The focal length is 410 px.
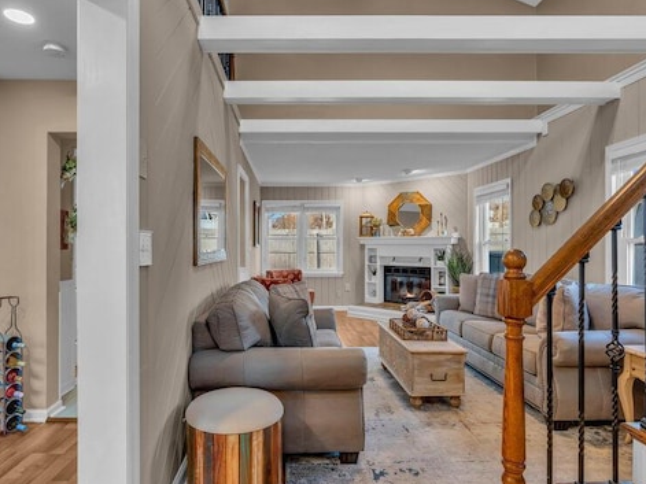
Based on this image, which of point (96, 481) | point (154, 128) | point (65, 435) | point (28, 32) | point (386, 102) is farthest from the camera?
point (386, 102)

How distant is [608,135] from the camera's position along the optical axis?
3.92 metres

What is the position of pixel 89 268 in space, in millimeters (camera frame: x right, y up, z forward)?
(-811, -91, 1370)

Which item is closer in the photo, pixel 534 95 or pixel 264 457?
pixel 264 457

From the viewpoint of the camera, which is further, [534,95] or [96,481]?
[534,95]

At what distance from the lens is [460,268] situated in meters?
6.49

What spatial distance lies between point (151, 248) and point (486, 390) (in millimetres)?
3276

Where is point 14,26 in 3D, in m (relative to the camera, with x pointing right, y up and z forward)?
(-1.67, 1.17, 2.12)

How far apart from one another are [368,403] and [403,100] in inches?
99.7

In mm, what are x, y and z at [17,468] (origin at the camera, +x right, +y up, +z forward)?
(-1769, -1309, 2244)

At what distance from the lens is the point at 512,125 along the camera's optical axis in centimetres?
472

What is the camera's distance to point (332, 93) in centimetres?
345

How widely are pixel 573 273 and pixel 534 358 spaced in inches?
67.9

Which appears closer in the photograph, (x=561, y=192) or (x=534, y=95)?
(x=534, y=95)

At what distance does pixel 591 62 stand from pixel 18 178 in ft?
16.7

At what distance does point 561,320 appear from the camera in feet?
10.7

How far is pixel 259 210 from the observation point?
7.64m

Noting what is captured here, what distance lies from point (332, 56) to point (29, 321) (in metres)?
3.92

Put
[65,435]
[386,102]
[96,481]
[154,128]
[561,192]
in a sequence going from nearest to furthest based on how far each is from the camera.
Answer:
[96,481] < [154,128] < [65,435] < [386,102] < [561,192]

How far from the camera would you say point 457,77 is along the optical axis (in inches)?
186

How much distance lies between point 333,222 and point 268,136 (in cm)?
353

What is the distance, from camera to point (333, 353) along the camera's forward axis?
229 cm

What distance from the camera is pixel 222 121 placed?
3426 millimetres
